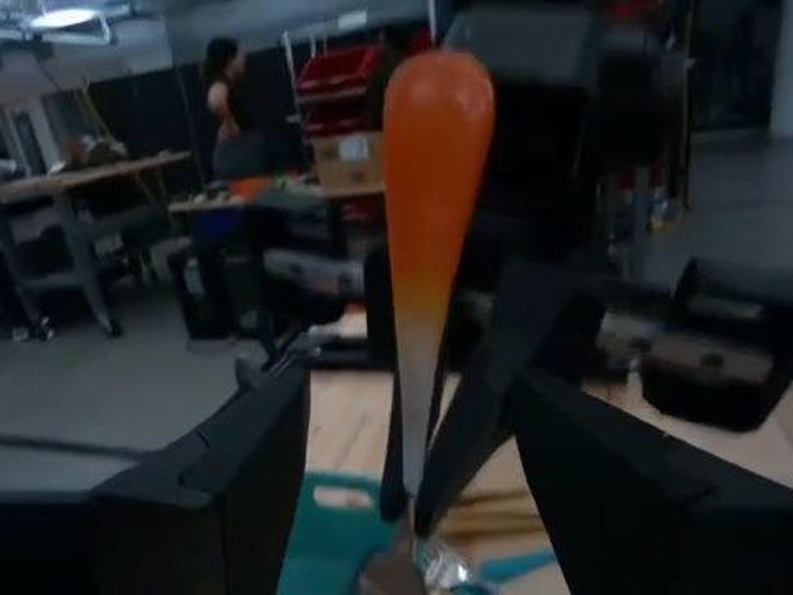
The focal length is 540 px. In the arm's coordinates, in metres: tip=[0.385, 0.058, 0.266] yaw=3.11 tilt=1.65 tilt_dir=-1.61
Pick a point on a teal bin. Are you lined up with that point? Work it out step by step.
Teal bin: pixel (337, 534)
Spot straight below the gripper: (421, 395)
Gap right in the picture ≈ -0.064 m
Gap up in the picture ≈ 0.241 m (measured in the arm's xy plane; from this camera angle, the point appears below the landing spot)
Picture right, in the arm's axes = (cos(yaw), sin(yaw)) = (cos(3.11), sin(3.11)) = (-1.000, 0.032)
Picture up, in the arm's axes = (-sin(yaw), cos(yaw)) = (-0.032, -1.000)
Move = gap right * picture right + gap up * picture up = -0.064 * (-1.000, 0.032) + 0.241 * (-0.032, -1.000) = (0.056, -0.243) m
New position = tip + move = (0.385, 0.058) + (0.056, -0.243) = (0.441, -0.185) m
Length of the move = sqrt(0.056^2 + (-0.243)^2) = 0.249 m
Lined up (within 0.02 m)? 0.249 >= 0.02, so no
